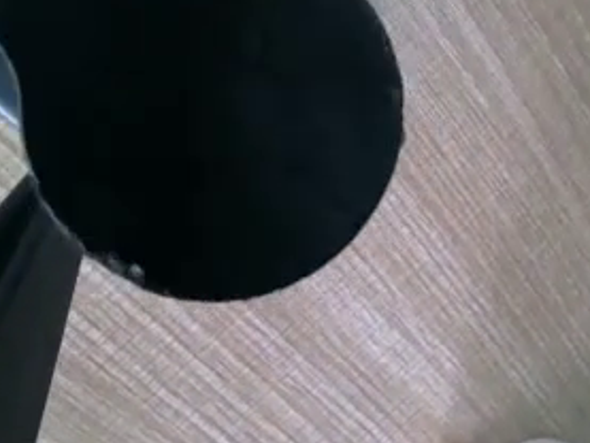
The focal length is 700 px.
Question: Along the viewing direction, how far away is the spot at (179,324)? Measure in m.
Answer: ~0.208 m

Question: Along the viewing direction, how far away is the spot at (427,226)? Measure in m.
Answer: ~0.217 m

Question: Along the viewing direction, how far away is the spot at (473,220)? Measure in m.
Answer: ~0.220 m

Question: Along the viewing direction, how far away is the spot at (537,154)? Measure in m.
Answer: ~0.218 m

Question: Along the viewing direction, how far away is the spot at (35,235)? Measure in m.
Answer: ~0.100 m

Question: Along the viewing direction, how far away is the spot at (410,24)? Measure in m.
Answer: ~0.196 m

